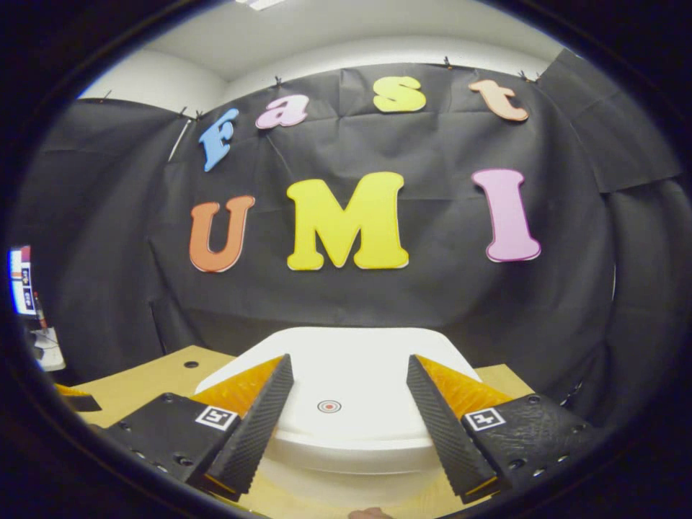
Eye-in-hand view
### depth of the spot at (318, 218)
Use inches. Leave out the unit.
25.2

### Is it the case that the spot at (494, 204) is closer to the camera than the spot at (441, 370)? True or false?
false

### The spot at (412, 300) or the spot at (271, 278), which one's closer?
spot at (412, 300)

### how far away is the spot at (286, 176) from the camera in this shot
Use inches. Leave out the unit.
26.6

### I'd like to know the distance between the spot at (318, 218) and the spot at (209, 119). Use inches. Leave out the unit.
37.5

